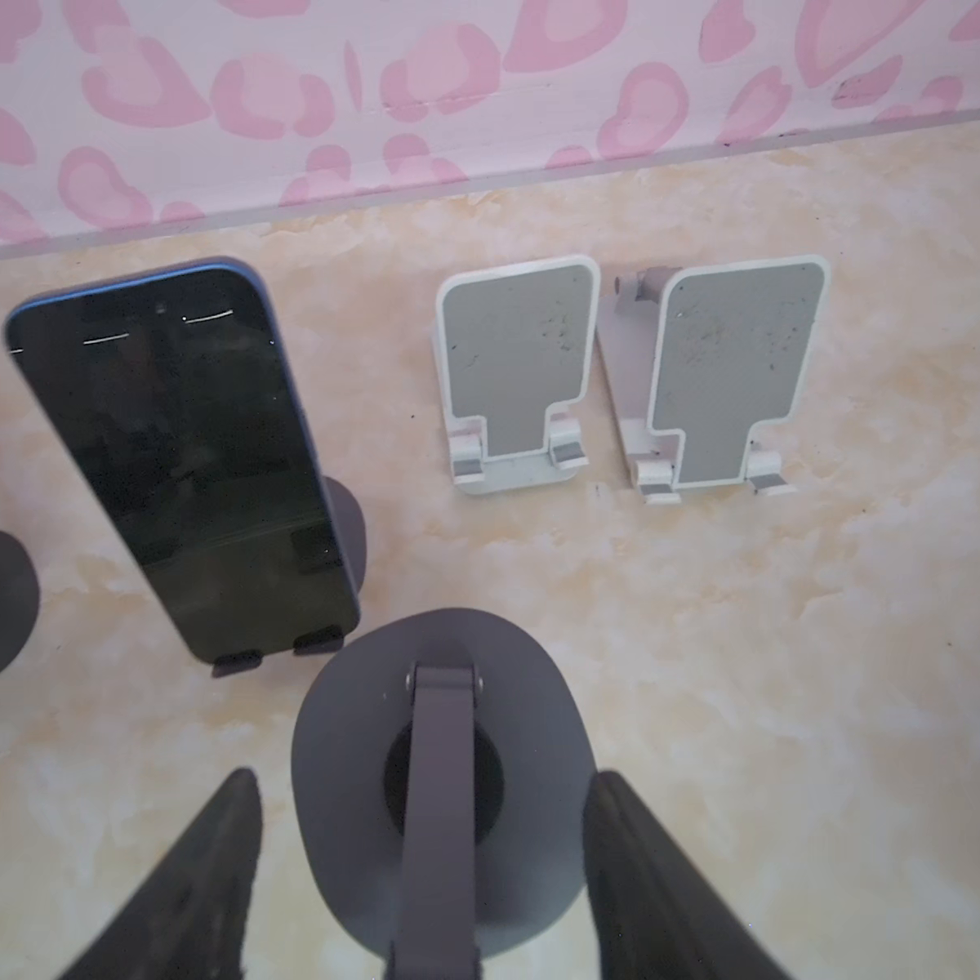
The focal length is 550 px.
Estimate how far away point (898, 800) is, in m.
0.219
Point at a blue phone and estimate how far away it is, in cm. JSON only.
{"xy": [150, 358], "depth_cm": 15.5}
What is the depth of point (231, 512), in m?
0.187
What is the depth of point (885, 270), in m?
0.317
